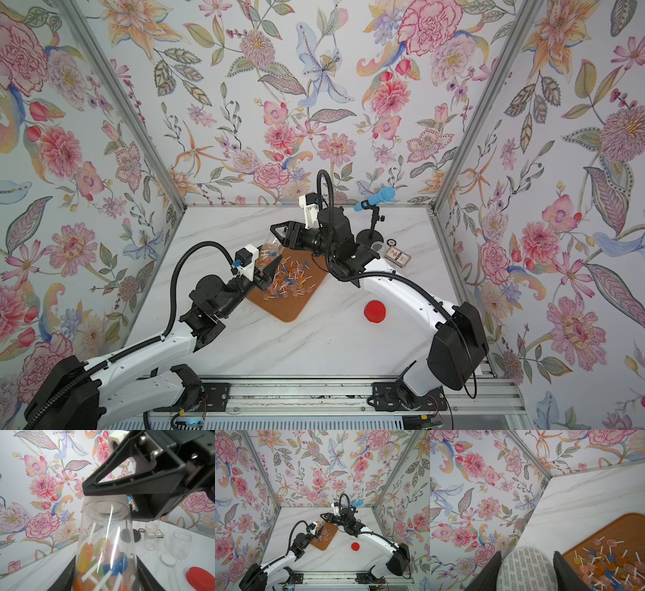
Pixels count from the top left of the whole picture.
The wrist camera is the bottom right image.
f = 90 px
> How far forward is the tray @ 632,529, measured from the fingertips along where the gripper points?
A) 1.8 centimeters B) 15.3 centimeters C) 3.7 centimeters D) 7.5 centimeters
B)
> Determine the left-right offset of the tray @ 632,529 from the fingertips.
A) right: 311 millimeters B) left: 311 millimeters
A)
